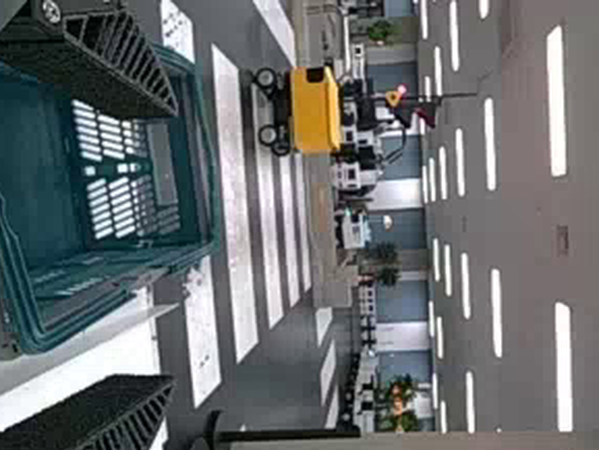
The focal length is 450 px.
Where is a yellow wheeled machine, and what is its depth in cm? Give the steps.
Position in the image: (316, 110)
Edge pixels: (296, 70), (299, 150)
Span in pixels = sqrt((299 - 296)^2 + (150 - 70)^2) = 80 px
Physical span ≈ 71.8 cm
Depth = focal length * physical span / span in pixels = 450 * 71.8 / 80 = 403.9 cm
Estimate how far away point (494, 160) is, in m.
6.128
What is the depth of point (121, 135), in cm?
48.8
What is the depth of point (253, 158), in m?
3.913
